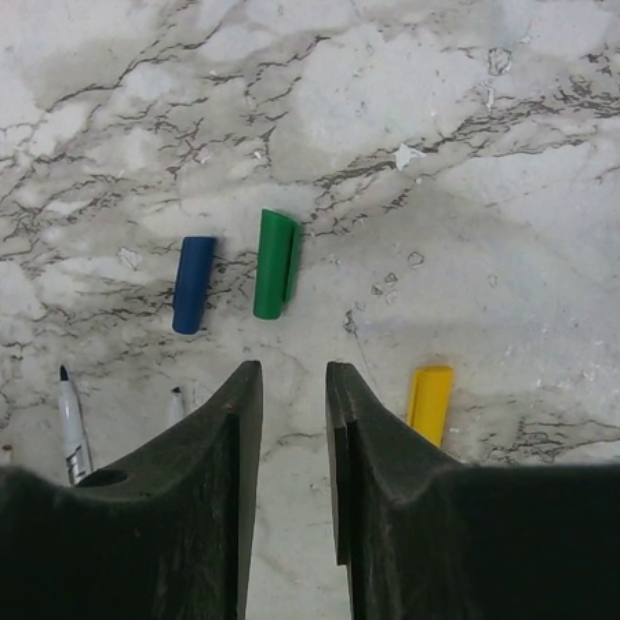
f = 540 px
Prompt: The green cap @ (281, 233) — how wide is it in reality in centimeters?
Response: 1.5 centimetres

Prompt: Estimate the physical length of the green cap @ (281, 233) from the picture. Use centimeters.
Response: 4.0 centimetres

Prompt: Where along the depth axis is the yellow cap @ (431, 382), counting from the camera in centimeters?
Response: 20.0 centimetres

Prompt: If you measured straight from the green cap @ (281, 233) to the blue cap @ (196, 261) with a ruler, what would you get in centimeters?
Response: 3.7 centimetres

